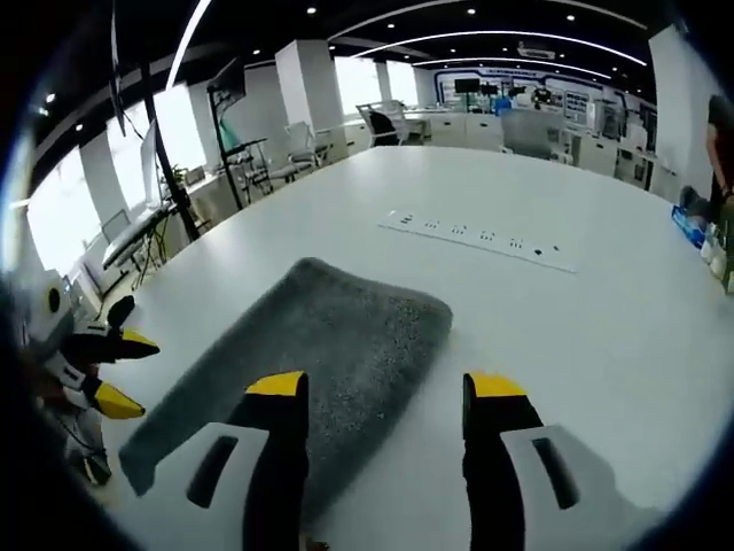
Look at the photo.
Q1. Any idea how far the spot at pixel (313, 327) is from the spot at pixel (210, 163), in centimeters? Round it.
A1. About 473 centimeters, straight-line.

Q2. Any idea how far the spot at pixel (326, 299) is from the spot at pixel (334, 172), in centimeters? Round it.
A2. About 58 centimeters, straight-line.

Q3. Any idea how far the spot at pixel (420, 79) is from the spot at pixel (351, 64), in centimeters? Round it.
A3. About 216 centimeters, straight-line.

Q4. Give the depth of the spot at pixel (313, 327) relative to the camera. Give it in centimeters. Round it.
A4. Maybe 21 centimeters.

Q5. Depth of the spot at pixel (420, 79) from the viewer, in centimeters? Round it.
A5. Close to 510 centimeters.

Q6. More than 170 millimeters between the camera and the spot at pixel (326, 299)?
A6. Yes

